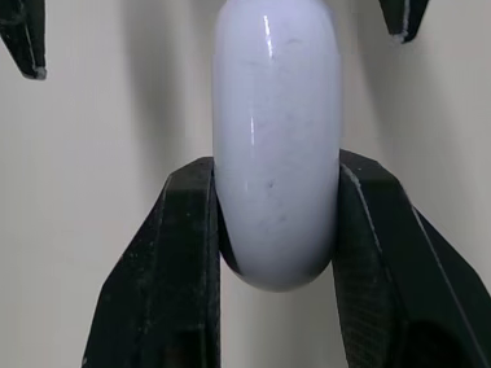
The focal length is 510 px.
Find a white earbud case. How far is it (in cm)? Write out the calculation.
Position in the image: (276, 130)
Opposite edges: (213, 135), (340, 135)
Size in pixels = 340 − 213 = 127 px
Real size ≈ 2.0 cm
Distance = focal length × real size / size in pixels = 510 × 2.0 / 127 = 8.0 cm
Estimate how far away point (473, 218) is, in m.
0.17
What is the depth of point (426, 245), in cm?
6.6
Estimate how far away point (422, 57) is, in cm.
18.2
